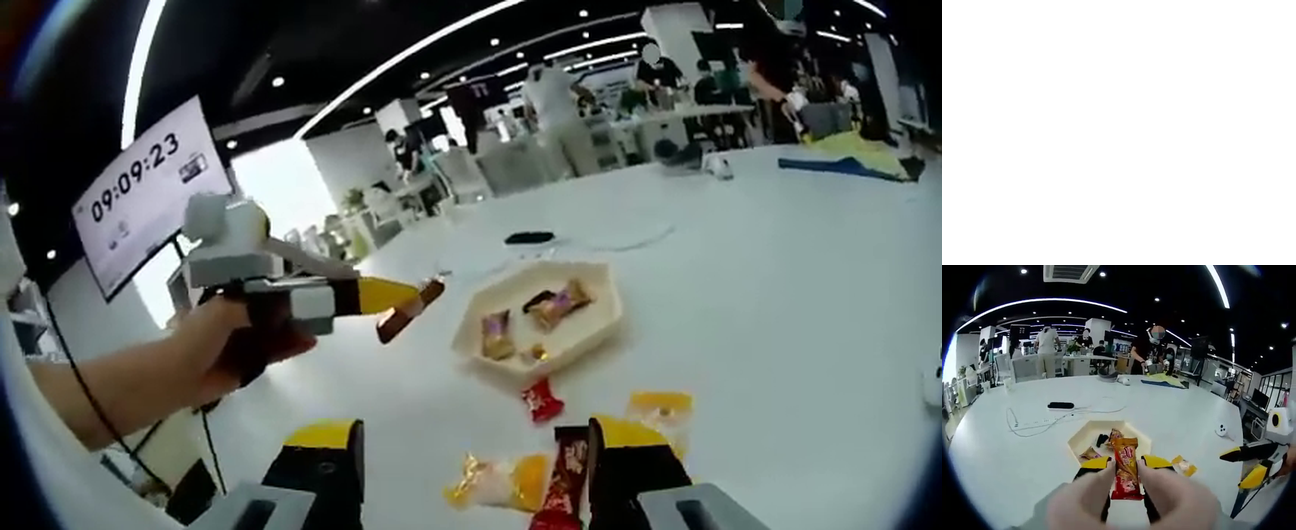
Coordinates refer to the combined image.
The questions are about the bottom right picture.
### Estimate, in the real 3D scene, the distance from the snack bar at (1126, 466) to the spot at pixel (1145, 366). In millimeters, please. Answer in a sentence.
The vector from the snack bar at (1126, 466) to the spot at pixel (1145, 366) has a length of 1283 mm.

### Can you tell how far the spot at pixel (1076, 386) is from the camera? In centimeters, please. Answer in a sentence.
Relative to the camera, the spot at pixel (1076, 386) sits at a depth of 69.8 cm.

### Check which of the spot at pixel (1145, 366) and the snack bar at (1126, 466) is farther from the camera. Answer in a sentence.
When the spot at pixel (1145, 366) and the snack bar at (1126, 466) are compared by camera distance, the farther is the spot at pixel (1145, 366).

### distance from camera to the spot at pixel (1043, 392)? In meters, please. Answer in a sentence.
The camera sees the spot at pixel (1043, 392) at a depth of 0.540 m.

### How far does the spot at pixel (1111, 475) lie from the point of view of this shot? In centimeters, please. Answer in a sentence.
The camera sees the spot at pixel (1111, 475) at a depth of 8.7 cm.

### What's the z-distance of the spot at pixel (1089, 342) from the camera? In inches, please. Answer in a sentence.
Along the camera's viewing axis, the spot at pixel (1089, 342) is 141.0 in out.

